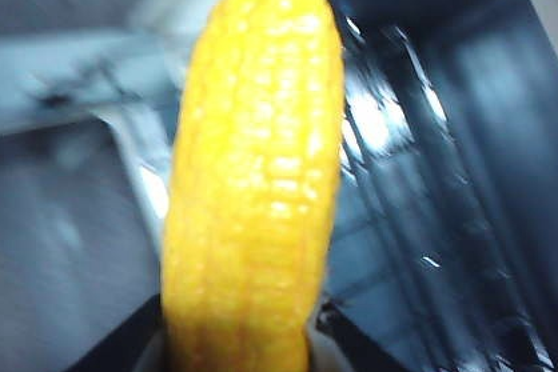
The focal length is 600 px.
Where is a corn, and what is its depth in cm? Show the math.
Location: (252, 187)
Opposite edges: (165, 237), (328, 245)
Apparent span = sqrt((328 - 165)^2 + (245 - 237)^2) = 163 px
Physical span: about 3.0 cm
Distance from the camera = focal length * physical span / apparent span = 600 * 3.0 / 163 = 11.0 cm
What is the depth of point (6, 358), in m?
0.228
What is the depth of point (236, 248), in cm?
10.3
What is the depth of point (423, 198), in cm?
35.5
